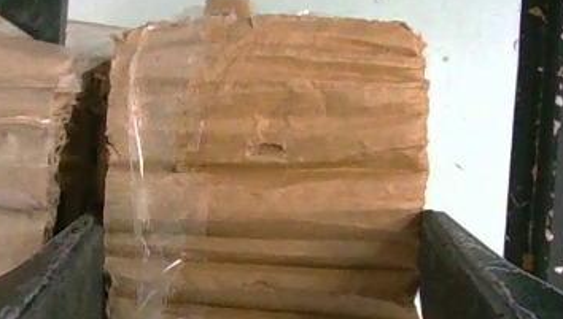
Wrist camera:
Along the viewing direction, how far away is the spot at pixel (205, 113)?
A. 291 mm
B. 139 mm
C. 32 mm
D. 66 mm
B. 139 mm
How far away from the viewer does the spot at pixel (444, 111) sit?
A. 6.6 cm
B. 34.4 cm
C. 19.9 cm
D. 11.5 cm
B. 34.4 cm
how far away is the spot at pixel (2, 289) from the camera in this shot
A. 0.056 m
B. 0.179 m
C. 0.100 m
C. 0.100 m
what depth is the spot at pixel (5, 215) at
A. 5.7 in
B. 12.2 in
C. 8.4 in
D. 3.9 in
A. 5.7 in
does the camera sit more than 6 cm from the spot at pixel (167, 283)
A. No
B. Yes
B. Yes
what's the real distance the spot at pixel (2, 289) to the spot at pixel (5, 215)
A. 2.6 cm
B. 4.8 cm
B. 4.8 cm
